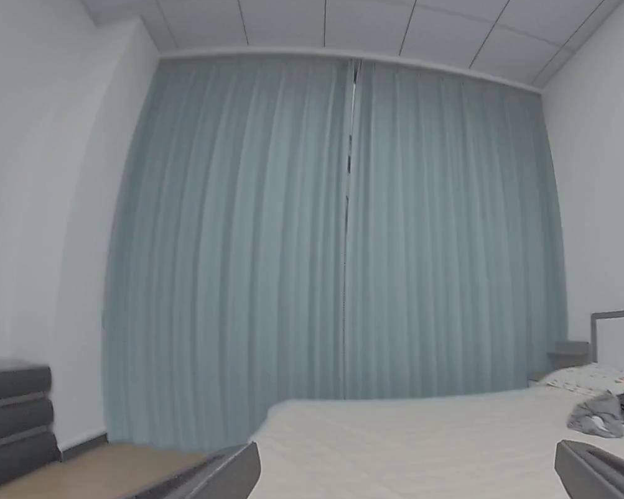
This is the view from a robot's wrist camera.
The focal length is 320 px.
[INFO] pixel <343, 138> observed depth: 2.30 m
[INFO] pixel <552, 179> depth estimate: 2.17 m
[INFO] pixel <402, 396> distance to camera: 1.86 m
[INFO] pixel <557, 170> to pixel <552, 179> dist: 0.09 m
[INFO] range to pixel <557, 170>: 2.12 m
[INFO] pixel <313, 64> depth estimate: 2.48 m
